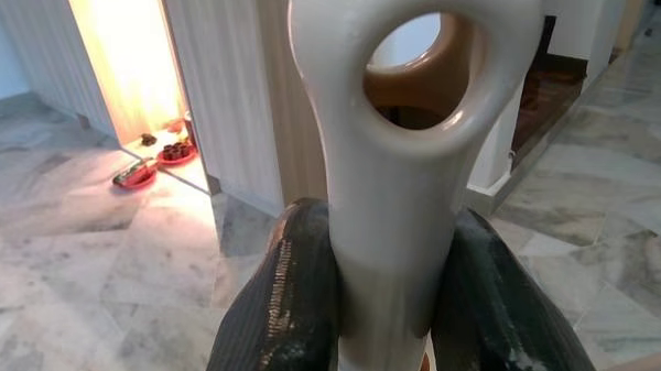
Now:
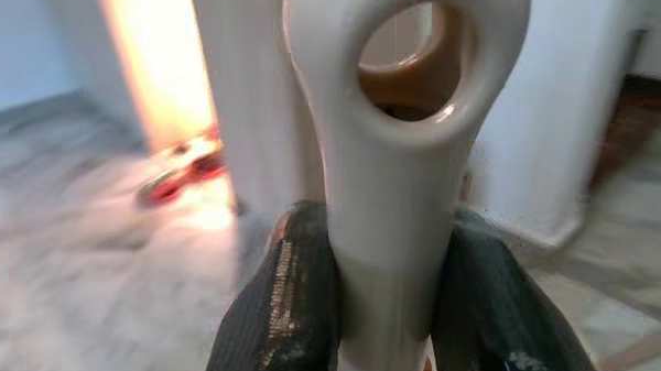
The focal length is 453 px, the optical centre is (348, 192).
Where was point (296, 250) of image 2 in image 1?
on the gripper
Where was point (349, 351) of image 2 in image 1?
on the gripper
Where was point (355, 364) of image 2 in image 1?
on the gripper
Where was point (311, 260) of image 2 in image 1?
on the gripper
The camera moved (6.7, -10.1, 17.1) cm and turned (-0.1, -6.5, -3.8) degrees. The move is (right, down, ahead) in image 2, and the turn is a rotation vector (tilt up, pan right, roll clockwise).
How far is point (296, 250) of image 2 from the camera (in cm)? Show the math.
In image 1: it moves with the camera, so can't triangulate
Estimated depth ~ 7.3 cm
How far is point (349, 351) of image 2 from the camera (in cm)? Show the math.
In image 1: it moves with the camera, so can't triangulate
Estimated depth ~ 8.9 cm
